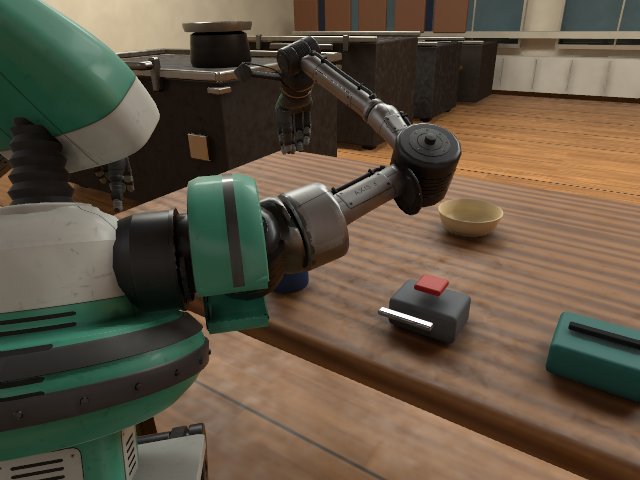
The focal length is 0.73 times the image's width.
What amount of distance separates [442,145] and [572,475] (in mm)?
1156

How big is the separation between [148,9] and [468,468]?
5.924 meters

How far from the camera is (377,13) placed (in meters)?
6.406

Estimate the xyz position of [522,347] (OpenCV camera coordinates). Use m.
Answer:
(0.303, 0.161, 0.708)

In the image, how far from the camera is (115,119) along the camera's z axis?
519mm

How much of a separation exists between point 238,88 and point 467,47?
442.7 cm

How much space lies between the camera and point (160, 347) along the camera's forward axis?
450mm

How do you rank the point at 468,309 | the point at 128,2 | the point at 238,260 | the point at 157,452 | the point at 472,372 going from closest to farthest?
1. the point at 238,260
2. the point at 157,452
3. the point at 472,372
4. the point at 468,309
5. the point at 128,2

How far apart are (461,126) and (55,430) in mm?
5295

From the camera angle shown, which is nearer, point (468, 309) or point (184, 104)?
point (468, 309)

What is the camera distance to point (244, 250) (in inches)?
19.44

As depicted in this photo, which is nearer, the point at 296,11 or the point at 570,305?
the point at 570,305

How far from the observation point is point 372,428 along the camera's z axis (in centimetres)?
148.2

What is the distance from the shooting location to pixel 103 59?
50.6 centimetres

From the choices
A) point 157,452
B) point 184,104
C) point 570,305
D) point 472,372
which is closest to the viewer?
point 157,452

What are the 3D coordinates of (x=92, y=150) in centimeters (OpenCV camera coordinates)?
(-26.3, -10.4, 54.8)

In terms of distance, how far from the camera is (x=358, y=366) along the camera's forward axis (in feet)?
2.286

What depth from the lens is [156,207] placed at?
126.0 centimetres

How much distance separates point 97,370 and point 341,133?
4.186m

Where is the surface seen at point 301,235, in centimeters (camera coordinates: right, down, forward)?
(-2.2, -0.5, 56.5)

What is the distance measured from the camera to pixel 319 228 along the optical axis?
56.6cm

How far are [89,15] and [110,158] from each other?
5.464 metres

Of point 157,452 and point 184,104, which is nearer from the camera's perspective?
point 157,452
